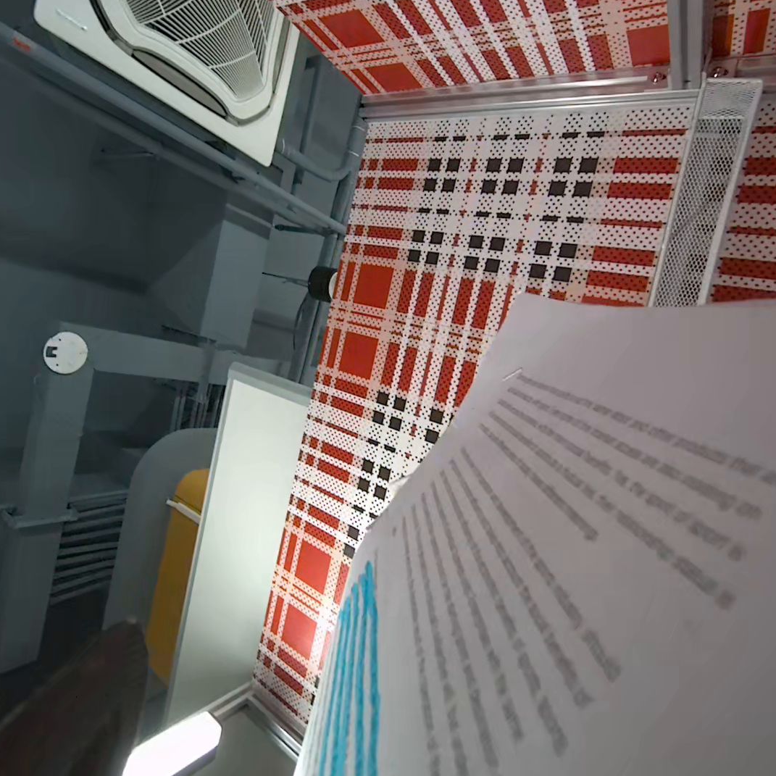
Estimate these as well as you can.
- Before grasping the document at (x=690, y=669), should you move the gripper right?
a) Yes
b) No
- a
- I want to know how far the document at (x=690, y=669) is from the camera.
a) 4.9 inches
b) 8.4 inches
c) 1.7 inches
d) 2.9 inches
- c
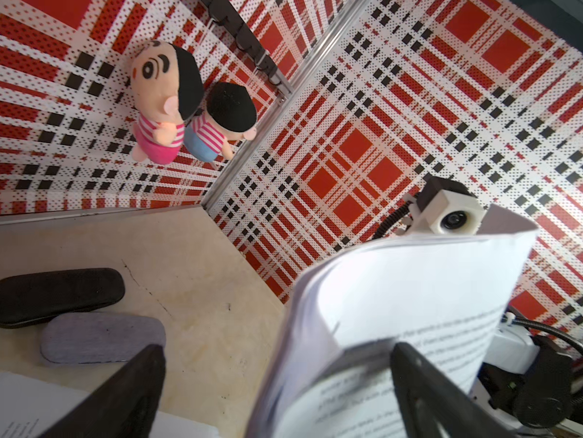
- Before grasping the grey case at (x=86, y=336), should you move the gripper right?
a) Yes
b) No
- b
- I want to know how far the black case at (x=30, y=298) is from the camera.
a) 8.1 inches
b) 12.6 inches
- b
